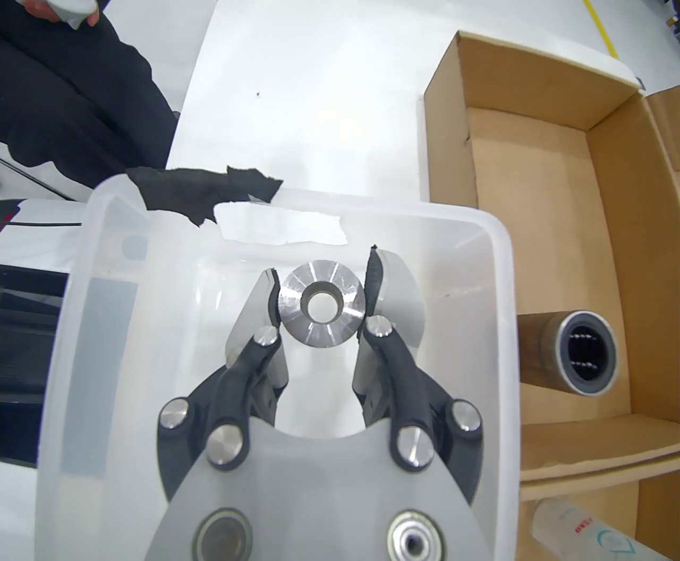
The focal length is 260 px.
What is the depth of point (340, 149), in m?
0.24
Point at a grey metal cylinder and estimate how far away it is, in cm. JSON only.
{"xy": [567, 351], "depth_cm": 13.9}
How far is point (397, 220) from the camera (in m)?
0.13
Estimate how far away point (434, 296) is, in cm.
17.5
